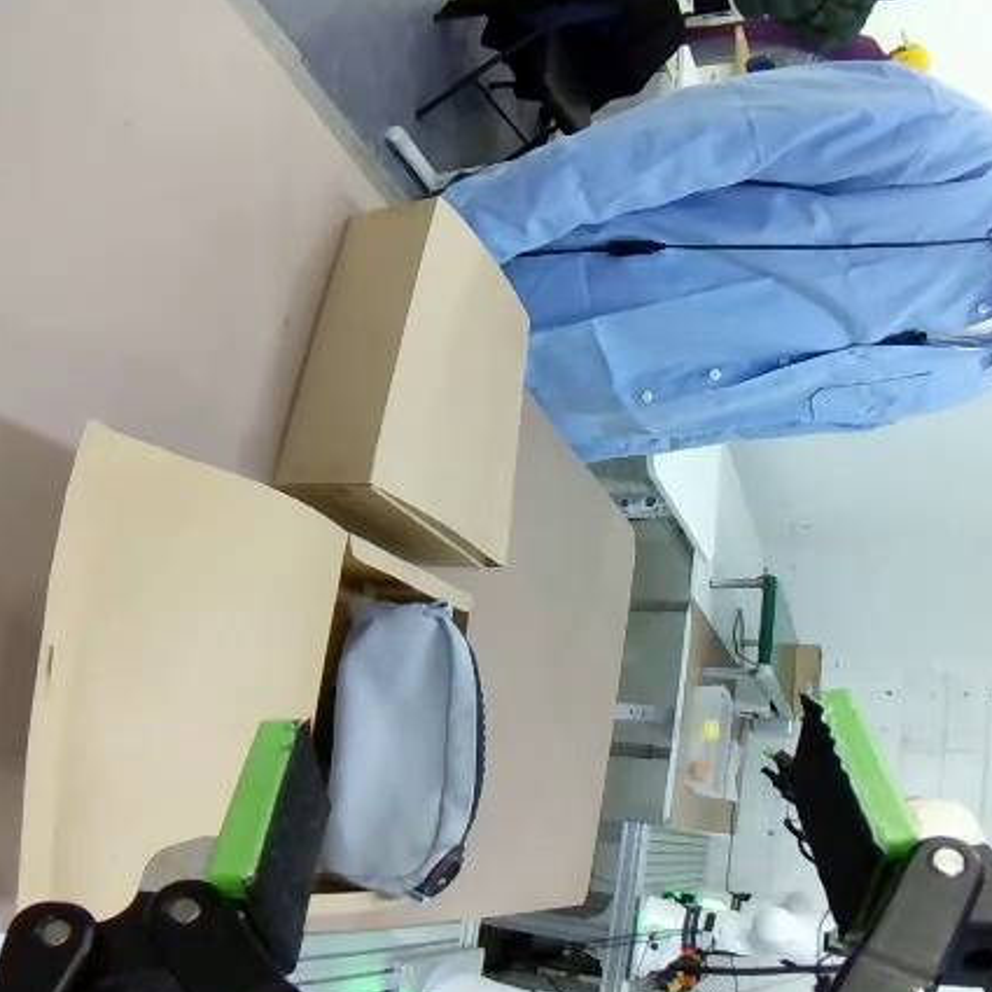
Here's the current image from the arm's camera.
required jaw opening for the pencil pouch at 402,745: 4 in
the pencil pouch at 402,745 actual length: 8 in
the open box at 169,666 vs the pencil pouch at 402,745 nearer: the open box
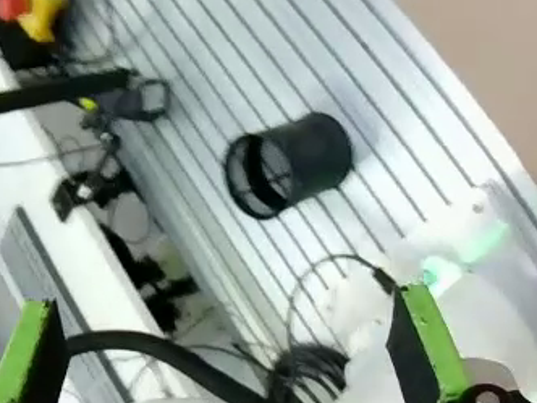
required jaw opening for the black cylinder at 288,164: 3 in
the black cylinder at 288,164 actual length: 5 in
